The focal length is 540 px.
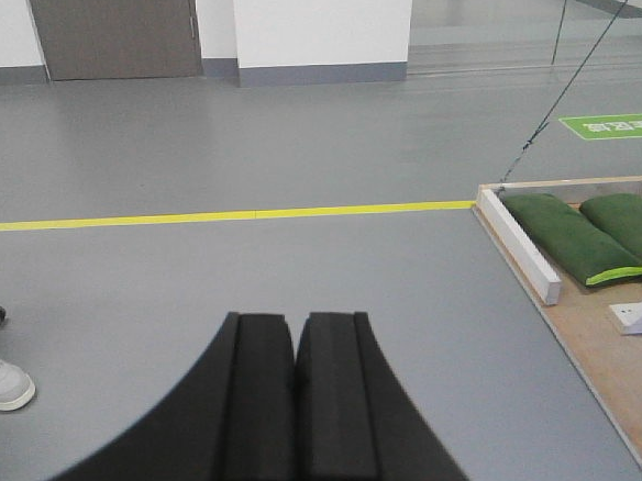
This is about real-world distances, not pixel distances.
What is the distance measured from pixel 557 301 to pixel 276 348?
1488 millimetres

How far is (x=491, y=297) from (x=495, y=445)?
0.47 metres

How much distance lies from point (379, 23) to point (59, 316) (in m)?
2.24

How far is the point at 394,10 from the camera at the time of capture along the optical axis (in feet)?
9.43

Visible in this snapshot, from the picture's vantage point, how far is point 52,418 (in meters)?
1.18

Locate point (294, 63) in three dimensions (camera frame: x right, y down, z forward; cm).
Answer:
(-15.0, -98.7, 297.7)

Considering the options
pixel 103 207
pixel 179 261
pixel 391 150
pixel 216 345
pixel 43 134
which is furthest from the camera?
pixel 43 134

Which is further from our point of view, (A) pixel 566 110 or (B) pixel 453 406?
(A) pixel 566 110

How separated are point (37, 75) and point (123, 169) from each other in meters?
1.46

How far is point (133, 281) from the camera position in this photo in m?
1.57

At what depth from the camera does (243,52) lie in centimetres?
292.8

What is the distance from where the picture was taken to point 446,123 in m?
2.52

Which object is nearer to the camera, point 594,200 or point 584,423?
point 584,423

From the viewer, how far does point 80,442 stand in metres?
1.13

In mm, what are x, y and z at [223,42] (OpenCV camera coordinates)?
(-568, -1160, 3114)

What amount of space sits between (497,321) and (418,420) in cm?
139.9

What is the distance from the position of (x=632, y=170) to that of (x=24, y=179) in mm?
2371

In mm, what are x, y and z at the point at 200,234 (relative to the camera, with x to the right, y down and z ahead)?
(-395, -20, 1772)

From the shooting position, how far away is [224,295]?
1.51 meters

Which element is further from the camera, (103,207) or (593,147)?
(593,147)

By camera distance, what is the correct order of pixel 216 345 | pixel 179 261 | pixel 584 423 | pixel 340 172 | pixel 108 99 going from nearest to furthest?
pixel 216 345 < pixel 584 423 < pixel 179 261 < pixel 340 172 < pixel 108 99

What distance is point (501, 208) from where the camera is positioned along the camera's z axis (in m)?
1.72

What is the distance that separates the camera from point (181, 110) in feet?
8.98
